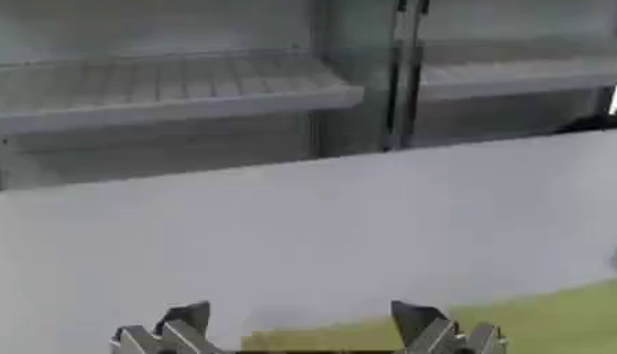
Distance of the spot at pixel x=441, y=171 from the lens in inches? Digits only.
18
quick q: the spot at pixel x=597, y=149 farther from cam than the green shirt at x=602, y=339?
Yes.
does the camera sit more than 19 inches from the spot at pixel x=225, y=349
No.
Please report the distance between the lens and the spot at pixel x=474, y=111. Report lengths in inches. Digits only.
58
Checking: how far is the spot at pixel x=85, y=34 from my camera right now in inches? Digits only.
43
